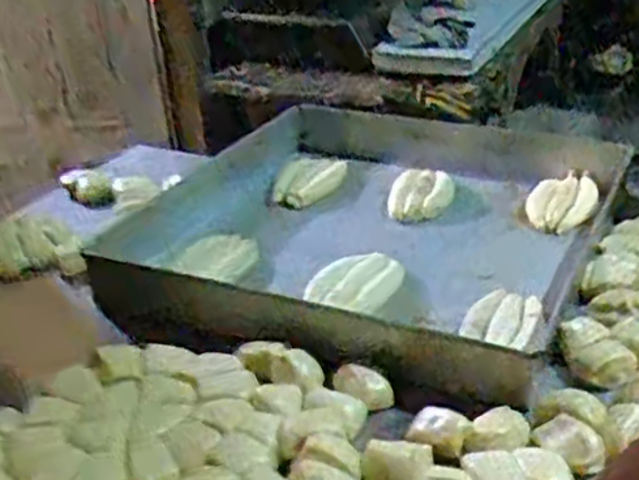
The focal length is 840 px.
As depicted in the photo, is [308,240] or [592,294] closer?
[592,294]

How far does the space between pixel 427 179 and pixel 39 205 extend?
44.1 centimetres

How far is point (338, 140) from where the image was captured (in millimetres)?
1065

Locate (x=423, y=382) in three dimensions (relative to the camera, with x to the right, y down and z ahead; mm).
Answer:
(82, 113, 656)

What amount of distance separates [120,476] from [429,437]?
0.223m

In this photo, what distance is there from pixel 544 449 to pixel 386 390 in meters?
0.131

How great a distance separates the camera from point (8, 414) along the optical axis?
65.8 centimetres

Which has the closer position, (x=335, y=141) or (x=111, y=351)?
(x=111, y=351)

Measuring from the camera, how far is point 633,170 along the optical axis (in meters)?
0.897

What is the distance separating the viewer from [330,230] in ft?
3.132

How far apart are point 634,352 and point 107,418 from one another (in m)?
0.423

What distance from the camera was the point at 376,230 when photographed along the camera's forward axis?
3.117ft

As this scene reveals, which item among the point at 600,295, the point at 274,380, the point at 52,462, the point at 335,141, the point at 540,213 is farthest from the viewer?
the point at 335,141

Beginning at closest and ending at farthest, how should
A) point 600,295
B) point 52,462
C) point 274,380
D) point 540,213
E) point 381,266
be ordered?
point 52,462, point 274,380, point 600,295, point 381,266, point 540,213

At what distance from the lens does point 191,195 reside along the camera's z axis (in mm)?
989

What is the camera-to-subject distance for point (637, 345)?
687mm

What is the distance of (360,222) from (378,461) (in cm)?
42.3

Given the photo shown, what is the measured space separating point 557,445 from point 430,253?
345 mm

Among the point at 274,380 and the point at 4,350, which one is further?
the point at 4,350

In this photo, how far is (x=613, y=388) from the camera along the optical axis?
64.4cm

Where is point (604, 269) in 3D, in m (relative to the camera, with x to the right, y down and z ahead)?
(0.277, 0.028, 0.806)

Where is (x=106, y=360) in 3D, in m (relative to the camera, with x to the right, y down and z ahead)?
(-0.182, 0.103, 0.727)

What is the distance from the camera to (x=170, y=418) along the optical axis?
25.13 inches
